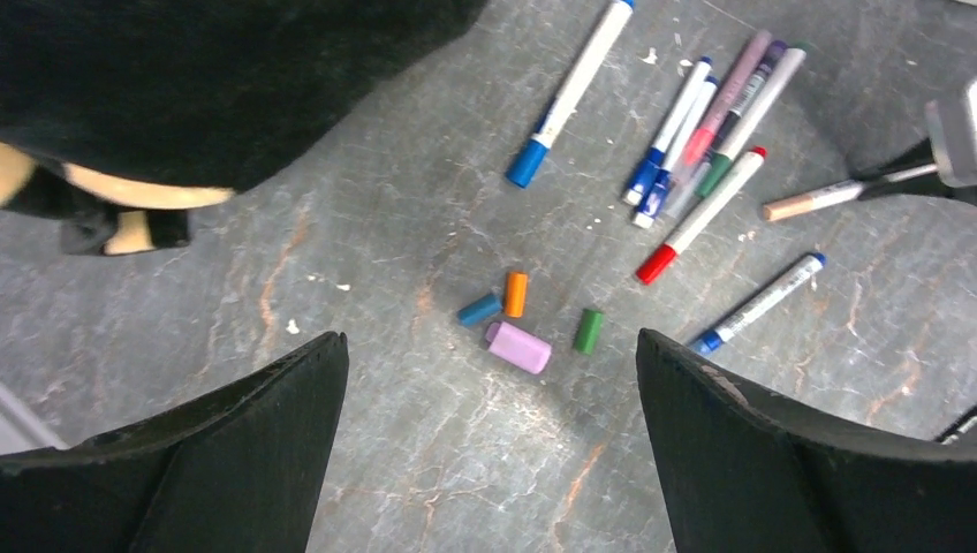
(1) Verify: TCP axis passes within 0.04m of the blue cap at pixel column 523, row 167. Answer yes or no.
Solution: no
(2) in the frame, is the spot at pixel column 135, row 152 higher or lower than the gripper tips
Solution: higher
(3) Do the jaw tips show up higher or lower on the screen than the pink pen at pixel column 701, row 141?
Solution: lower
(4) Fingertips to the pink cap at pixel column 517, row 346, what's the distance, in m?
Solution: 0.194
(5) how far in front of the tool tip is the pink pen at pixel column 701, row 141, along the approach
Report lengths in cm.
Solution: 20.1
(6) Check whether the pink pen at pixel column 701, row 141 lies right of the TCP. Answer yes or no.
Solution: yes
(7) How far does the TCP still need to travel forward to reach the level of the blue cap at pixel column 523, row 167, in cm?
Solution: 18.9
